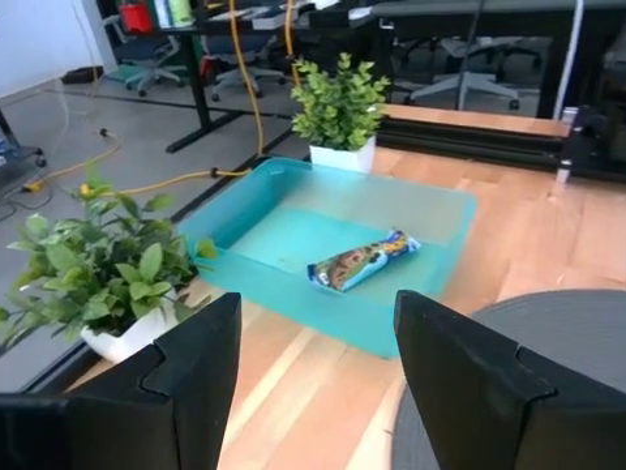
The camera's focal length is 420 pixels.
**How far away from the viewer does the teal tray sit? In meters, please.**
roughly 0.559 meters

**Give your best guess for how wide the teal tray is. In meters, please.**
roughly 0.265 meters

